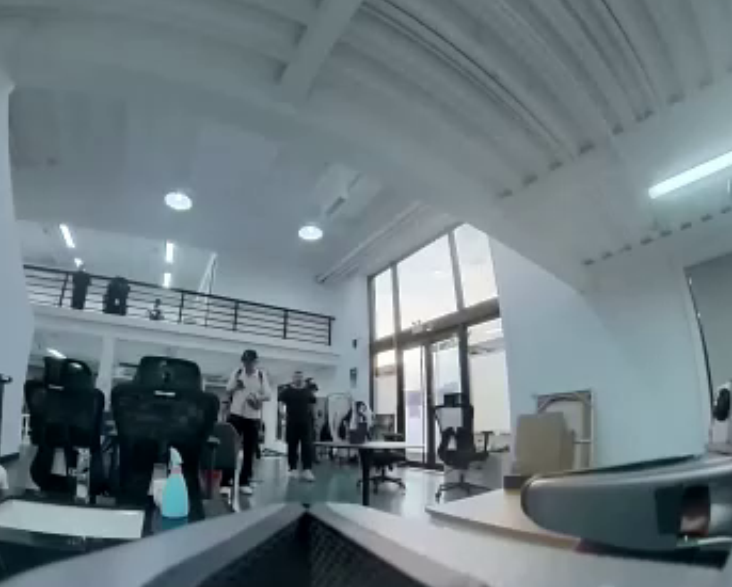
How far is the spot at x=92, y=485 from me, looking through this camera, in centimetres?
113.6 cm

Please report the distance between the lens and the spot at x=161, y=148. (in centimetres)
455.9 cm

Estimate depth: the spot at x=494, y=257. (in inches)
186.3 in

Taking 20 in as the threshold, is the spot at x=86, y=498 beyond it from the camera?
yes

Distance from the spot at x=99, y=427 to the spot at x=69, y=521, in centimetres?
102.3 cm

